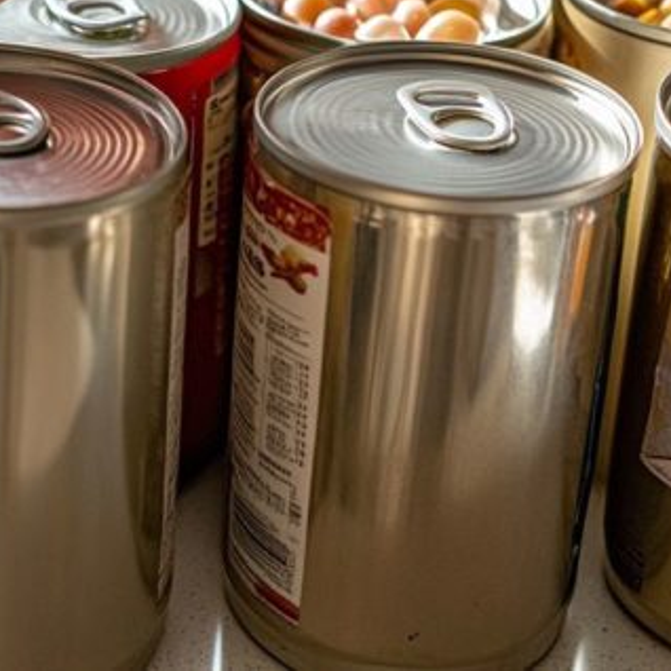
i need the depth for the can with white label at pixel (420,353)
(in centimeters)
58.7 centimeters or so.

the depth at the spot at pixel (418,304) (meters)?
Depth: 0.583 meters.

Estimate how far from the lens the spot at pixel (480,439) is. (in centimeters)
Close to 59.7 centimeters.

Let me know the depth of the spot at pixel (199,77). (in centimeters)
It's roughly 63.1 centimeters from the lens.

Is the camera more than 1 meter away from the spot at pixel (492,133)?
Nope.

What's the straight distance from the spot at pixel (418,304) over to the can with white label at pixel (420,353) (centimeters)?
About 1.1 centimeters, straight-line.

